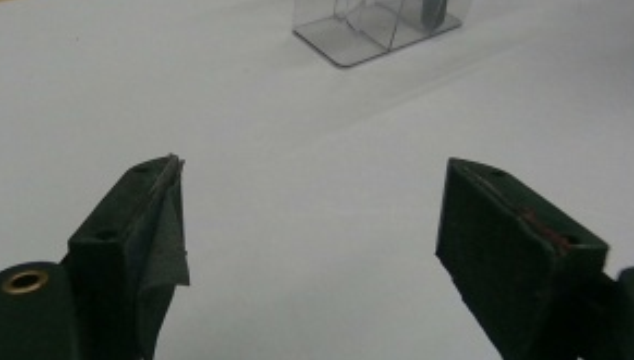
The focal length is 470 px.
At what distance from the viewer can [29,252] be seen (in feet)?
0.619

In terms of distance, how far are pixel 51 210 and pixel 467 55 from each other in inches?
11.26

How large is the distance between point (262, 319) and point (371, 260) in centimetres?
5.6

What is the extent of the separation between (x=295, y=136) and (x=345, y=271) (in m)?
0.087

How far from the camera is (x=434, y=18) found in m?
0.338

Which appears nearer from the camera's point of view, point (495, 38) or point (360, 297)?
point (360, 297)

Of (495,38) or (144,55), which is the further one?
(495,38)

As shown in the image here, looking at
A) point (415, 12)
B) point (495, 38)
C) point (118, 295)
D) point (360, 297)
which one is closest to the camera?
point (118, 295)

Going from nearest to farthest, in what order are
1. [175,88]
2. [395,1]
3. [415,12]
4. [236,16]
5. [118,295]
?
1. [118,295]
2. [175,88]
3. [395,1]
4. [415,12]
5. [236,16]

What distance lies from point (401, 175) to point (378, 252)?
2.07 inches

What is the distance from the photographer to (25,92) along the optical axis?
255 mm

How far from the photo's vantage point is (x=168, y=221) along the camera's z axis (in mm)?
88

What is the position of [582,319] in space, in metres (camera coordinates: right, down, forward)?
(0.037, 0.020, 0.072)

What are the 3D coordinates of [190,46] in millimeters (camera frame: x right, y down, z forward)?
(-85, -89, 308)

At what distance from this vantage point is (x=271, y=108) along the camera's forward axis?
10.87 inches

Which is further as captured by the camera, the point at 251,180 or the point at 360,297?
the point at 251,180

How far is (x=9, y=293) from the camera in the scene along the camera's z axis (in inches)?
2.44

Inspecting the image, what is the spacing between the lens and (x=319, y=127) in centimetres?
27.1

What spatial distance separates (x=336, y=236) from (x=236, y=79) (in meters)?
0.127

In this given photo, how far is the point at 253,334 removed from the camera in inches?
7.17

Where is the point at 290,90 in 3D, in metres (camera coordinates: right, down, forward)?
(-0.017, -0.055, 0.291)

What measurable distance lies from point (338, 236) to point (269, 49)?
157mm

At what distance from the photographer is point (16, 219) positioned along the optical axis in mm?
198
